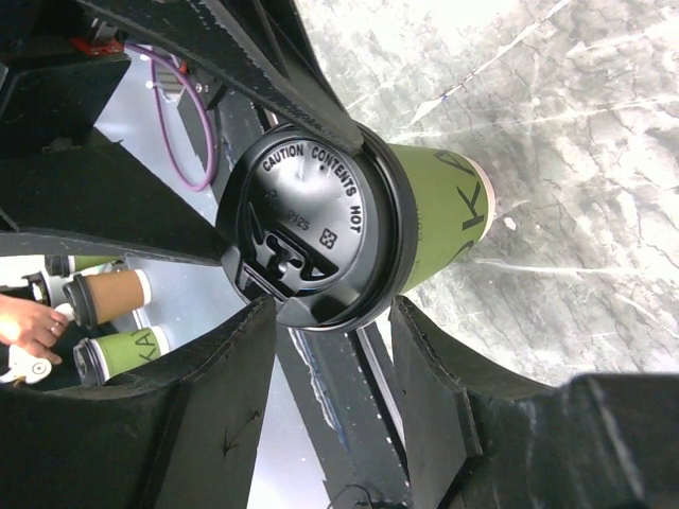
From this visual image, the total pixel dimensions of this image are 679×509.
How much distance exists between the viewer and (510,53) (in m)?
0.22

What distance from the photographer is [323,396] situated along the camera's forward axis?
0.39 meters

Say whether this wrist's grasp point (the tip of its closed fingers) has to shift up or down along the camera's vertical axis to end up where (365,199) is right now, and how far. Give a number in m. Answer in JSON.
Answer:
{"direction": "up", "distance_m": 0.037}

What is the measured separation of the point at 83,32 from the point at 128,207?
0.06m

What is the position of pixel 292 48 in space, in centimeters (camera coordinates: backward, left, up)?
(-13.3, 1.8, 6.5)

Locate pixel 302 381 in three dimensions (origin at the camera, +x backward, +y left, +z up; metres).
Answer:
(-0.412, 0.044, -0.128)

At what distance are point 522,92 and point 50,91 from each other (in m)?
0.21

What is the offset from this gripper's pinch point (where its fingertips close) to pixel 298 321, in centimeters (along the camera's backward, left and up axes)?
(-1.4, 1.4, -0.9)

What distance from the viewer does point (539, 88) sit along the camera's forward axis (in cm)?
21.0

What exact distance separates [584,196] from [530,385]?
0.17m

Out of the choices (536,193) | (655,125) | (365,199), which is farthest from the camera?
(536,193)

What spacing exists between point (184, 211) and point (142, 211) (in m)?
0.02

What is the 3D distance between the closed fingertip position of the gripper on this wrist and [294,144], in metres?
0.06

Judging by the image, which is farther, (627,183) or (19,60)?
(627,183)

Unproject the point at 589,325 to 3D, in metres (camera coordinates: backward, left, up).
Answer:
(-0.216, -0.126, -0.038)

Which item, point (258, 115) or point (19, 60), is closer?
point (19, 60)

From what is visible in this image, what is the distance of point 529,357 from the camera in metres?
0.24

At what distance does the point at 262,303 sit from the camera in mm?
133

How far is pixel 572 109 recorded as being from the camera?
0.20m

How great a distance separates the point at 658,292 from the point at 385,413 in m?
0.22

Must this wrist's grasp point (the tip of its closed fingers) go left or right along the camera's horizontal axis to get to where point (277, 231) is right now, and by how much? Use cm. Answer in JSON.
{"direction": "left", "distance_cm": 2.3}

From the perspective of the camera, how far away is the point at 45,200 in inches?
5.51

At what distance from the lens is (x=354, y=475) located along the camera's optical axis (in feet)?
1.27

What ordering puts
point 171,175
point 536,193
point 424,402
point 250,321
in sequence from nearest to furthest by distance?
1. point 424,402
2. point 250,321
3. point 536,193
4. point 171,175

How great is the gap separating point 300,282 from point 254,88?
7.5 centimetres

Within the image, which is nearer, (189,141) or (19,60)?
(19,60)

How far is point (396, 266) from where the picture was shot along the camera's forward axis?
5.92 inches
